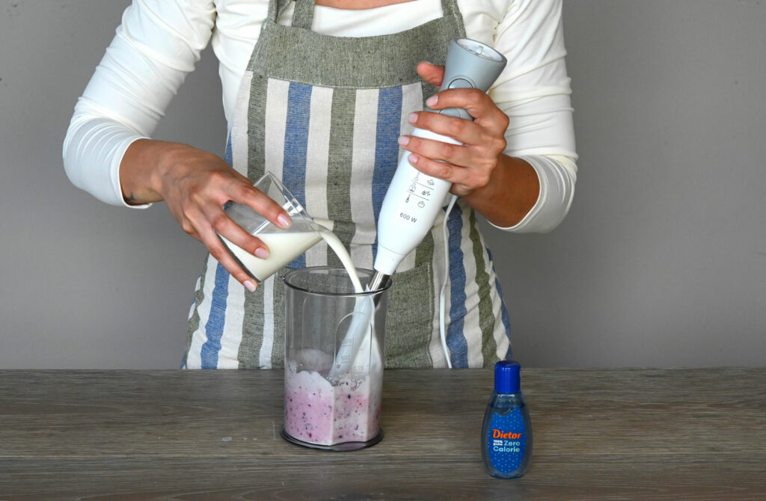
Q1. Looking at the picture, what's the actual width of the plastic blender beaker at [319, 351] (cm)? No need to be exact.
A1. 9

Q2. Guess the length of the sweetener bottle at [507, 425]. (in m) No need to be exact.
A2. 0.10

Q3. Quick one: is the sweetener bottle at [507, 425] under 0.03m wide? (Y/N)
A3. N.

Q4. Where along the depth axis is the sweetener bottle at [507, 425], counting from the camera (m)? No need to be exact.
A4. 1.13

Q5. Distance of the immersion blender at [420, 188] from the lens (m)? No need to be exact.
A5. 1.17

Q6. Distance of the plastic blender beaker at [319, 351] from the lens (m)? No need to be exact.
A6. 1.16

